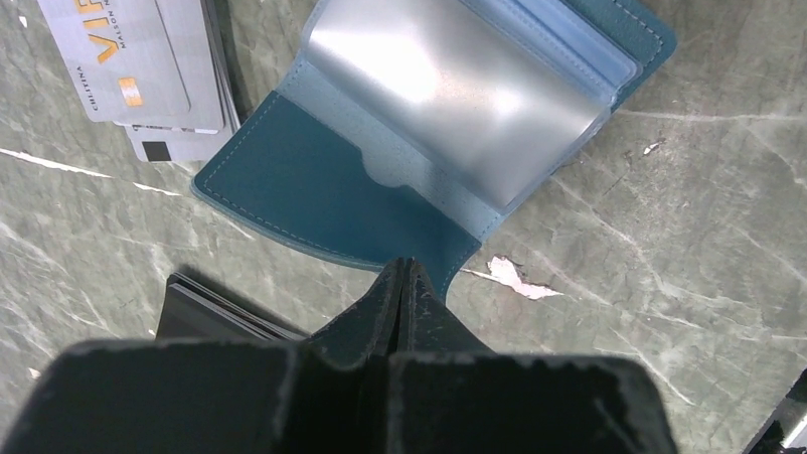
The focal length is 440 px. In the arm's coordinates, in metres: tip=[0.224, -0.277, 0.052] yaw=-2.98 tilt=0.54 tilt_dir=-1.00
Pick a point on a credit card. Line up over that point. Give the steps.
Credit card: at (99, 7)
Spot straight below the gripper: (419, 248)
Error right in the image ~ -0.129 m
Error up in the image ~ 0.084 m
Image right, in the arm's axes = (cos(yaw), sin(yaw)) = (cos(-2.98), sin(-2.98)) = (-0.987, -0.161)
Image up, in the arm's axes = (-sin(yaw), cos(yaw)) = (0.161, -0.987)
Move = error right * image right + error up * image up = -0.129 * (-0.987, -0.161) + 0.084 * (0.161, -0.987) = (0.141, -0.062) m
New position = tip + move = (0.224, -0.277) + (0.141, -0.062) = (0.365, -0.339) m
Length of the move = sqrt(0.141**2 + (-0.062)**2) = 0.154 m
Lined up before the move (within 0.02 m)? 0.154 >= 0.02, so no
